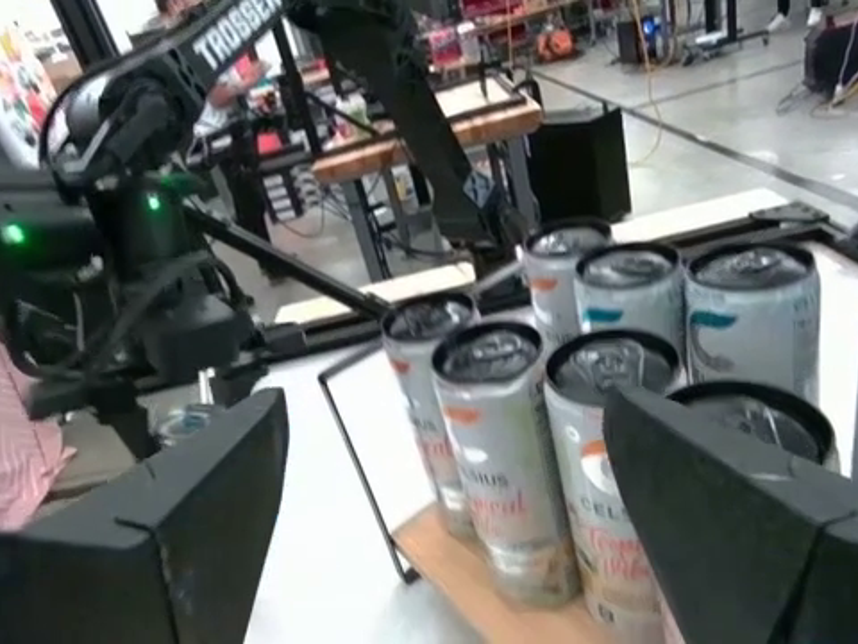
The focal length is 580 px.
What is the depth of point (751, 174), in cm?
278.9
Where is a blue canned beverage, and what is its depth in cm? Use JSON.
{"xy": [630, 274], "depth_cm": 29.8}
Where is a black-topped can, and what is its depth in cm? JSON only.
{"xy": [438, 313], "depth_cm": 32.2}
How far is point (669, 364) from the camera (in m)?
0.229
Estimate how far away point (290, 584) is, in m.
0.432
